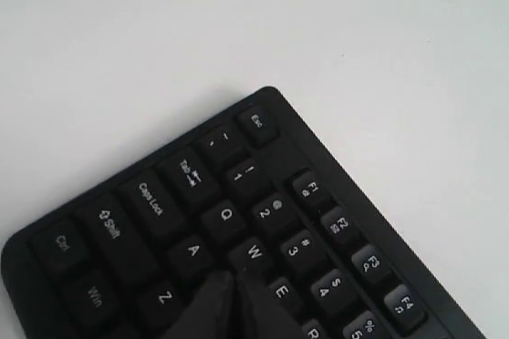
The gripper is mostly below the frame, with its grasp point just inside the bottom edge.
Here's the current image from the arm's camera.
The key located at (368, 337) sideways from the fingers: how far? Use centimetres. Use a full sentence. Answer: Centering the tool tip on the key located at (368, 337) calls for a sideways translation of 5.1 centimetres right.
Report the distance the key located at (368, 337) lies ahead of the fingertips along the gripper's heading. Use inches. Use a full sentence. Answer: The along-axis distance from the fingertips to the key located at (368, 337) works out to 1.5 inches.
